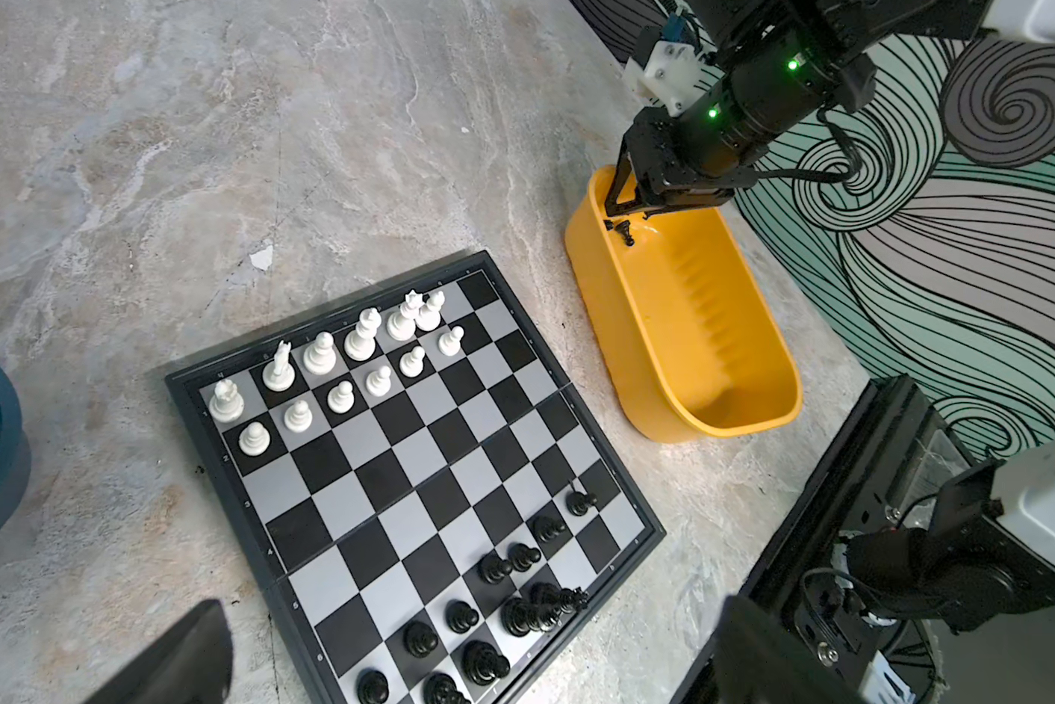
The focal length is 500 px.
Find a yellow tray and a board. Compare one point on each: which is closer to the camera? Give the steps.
Yellow tray: at (694, 350), depth ≈ 49.8 cm
Board: at (370, 509), depth ≈ 30.0 cm
Compare the depths: 30.0 < 49.8
Closer: board
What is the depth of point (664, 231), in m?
0.537
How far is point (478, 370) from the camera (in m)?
0.371
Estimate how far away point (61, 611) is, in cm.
24.6
